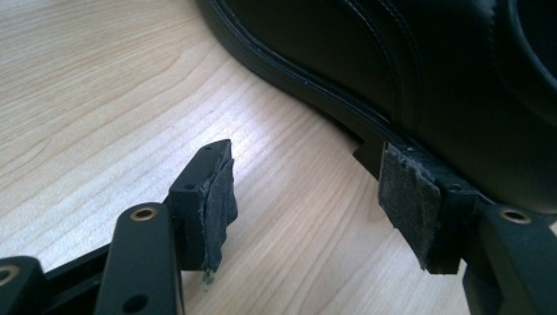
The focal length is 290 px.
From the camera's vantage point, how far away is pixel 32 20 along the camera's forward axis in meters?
0.14

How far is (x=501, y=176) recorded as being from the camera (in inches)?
4.24

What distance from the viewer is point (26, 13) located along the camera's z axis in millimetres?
135

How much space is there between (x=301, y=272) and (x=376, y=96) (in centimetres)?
8.4

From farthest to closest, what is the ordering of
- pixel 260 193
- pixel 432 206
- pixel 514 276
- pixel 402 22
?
pixel 260 193, pixel 402 22, pixel 432 206, pixel 514 276

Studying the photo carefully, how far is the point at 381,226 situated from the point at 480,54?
0.286 ft

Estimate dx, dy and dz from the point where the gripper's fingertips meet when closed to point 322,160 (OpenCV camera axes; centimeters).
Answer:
(1.3, 0.0, 3.7)

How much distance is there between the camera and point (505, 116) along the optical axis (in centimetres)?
9.4

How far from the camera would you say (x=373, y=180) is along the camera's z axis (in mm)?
153

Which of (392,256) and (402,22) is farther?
(392,256)

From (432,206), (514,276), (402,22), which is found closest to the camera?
(514,276)

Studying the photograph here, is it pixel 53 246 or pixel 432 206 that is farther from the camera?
pixel 53 246

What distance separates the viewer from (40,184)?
0.361 ft

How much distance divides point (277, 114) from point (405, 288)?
0.346 feet

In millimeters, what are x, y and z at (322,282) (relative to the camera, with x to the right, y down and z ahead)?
(19, 55, 125)

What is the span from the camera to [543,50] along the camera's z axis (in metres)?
0.08

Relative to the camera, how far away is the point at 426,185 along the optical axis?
75 mm

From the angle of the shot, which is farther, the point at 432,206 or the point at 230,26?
the point at 230,26

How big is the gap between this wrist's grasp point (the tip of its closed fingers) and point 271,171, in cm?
3.1

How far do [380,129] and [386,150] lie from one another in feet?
0.12

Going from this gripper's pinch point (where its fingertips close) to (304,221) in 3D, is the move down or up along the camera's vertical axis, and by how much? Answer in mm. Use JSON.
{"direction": "down", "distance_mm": 28}

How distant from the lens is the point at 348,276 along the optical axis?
0.423 ft

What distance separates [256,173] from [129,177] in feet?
0.18

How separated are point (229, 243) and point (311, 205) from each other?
43 millimetres

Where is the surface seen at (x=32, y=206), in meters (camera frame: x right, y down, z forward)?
(-0.093, 0.018, 0.106)

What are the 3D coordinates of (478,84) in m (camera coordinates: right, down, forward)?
(0.066, -0.024, 0.094)

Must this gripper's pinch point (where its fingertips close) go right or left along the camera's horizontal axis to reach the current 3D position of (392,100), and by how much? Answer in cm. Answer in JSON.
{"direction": "right", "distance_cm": 3.8}
